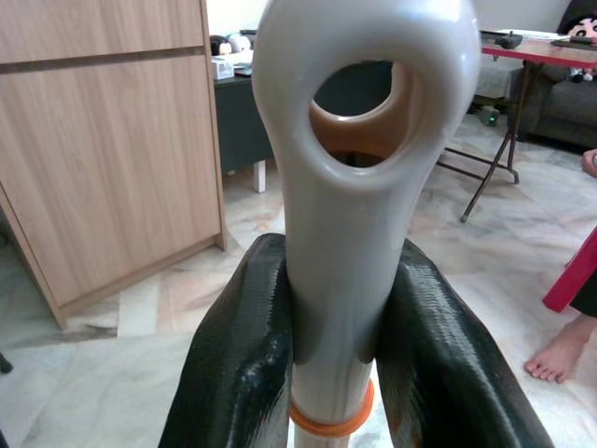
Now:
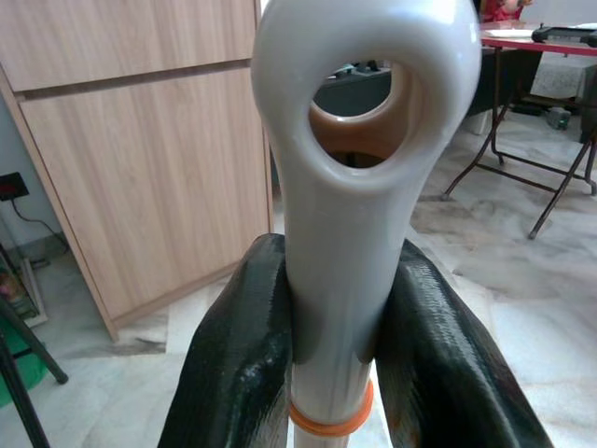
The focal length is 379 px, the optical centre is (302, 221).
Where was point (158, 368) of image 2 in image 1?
[109, 351]
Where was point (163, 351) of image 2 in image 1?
[114, 335]
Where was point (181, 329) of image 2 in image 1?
[133, 314]
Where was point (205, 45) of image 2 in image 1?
[151, 31]
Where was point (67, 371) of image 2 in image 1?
[11, 361]
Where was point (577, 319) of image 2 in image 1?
[499, 289]
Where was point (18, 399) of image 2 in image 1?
out of view
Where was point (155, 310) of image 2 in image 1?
[105, 297]
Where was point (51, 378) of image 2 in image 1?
out of view
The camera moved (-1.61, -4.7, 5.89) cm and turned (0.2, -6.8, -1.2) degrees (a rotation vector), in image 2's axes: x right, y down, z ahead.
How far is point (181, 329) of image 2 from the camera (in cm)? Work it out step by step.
Same point in image 1: (133, 314)
Lens distortion: small
Without the rotation = (133, 314) rotated by (-0.2, 6.8, 1.2) degrees = (183, 308)
Parallax in y = 308 - 329 = -21 px
Pixels from centre = 308 - 221 = 87 px
Depth = (focal length * move down - pixels from centre * move ahead) / parallax = (379 * (-4.7) - 87 * 5.89) / (-21) = (-1781.3 - 512.43) / (-21) = -2293.73 / (-21) = 109.2 cm
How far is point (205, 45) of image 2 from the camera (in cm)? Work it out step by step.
Same point in image 1: (151, 31)
Lens distortion: small
Without the rotation = (151, 31) rotated by (-0.2, 6.8, 1.2) degrees = (205, 37)
Parallax in y = 37 - 45 = -8 px, too small to triangulate
Depth ~ 89.1 cm
